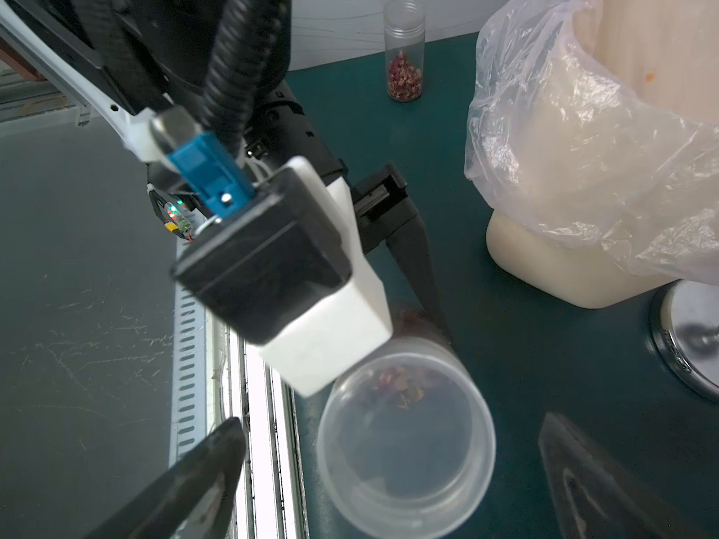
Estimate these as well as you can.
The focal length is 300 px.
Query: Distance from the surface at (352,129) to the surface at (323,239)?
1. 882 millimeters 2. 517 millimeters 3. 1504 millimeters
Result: 2.
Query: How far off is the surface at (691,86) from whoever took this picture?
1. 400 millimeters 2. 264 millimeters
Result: 2.
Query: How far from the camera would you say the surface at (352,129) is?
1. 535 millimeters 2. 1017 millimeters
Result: 1.
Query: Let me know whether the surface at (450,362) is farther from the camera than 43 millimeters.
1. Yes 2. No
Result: 1.
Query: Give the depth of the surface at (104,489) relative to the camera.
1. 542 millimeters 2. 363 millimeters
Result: 2.
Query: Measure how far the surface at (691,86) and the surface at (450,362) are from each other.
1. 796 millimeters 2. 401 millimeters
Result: 2.
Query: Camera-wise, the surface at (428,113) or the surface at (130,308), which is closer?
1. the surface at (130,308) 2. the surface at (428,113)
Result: 1.
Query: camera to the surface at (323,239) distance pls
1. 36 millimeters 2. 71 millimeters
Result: 2.
